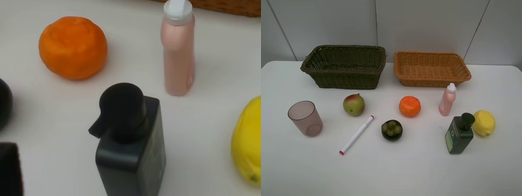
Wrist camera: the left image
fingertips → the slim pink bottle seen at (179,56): 30.3 centimetres
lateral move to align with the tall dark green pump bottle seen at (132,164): Left by 3.6 centimetres
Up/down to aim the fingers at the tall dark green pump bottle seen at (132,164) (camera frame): Down
